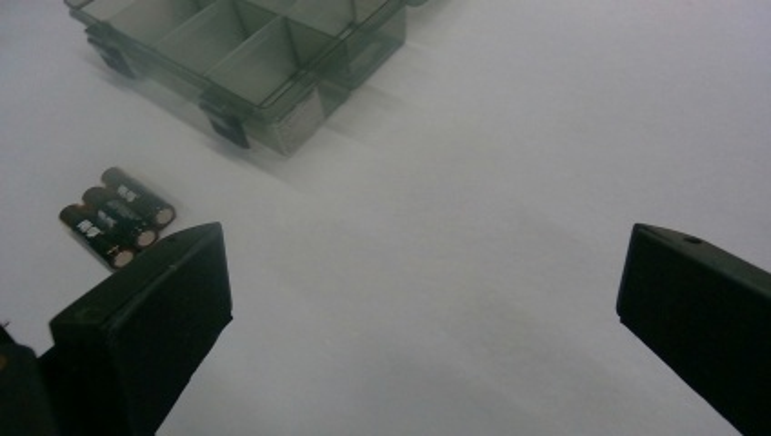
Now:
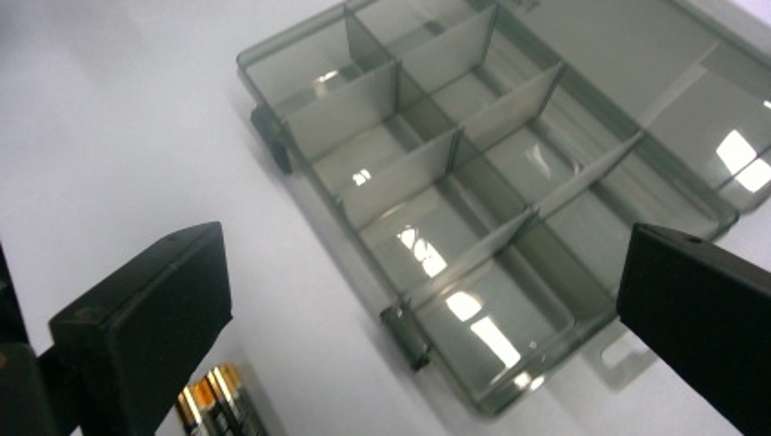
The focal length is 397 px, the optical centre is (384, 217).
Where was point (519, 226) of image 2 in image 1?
[281, 34]
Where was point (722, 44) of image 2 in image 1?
out of view
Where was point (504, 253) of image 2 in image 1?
[296, 74]
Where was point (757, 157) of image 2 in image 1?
out of view
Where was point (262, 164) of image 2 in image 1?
[113, 83]
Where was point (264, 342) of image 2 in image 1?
[134, 175]
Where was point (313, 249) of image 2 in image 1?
[161, 116]
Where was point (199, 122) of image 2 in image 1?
[56, 74]
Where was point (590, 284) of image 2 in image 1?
[323, 40]
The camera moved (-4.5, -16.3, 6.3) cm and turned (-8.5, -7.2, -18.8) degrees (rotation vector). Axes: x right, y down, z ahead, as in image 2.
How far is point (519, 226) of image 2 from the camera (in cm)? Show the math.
Same point in image 1: (281, 34)
Lens distortion: small
With the camera's turn undone = (281, 34) rotated by (8.5, 7.2, 18.8) degrees = (404, -57)
Disparity in y = -57 - 226 = -283 px
Pixels from centre = -57 - 217 = -274 px
Depth = (focal length × move down - pixels from centre × move ahead) / disparity = (397 × (-16.3) - (-274) × 6.3) / (-283) = (-6471.1 - (-1726.2)) / (-283) = -4744.9 / (-283) = 16.8 cm
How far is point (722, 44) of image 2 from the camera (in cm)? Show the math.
Same point in image 1: out of view, so can't triangulate
Depth ≈ 23.6 cm
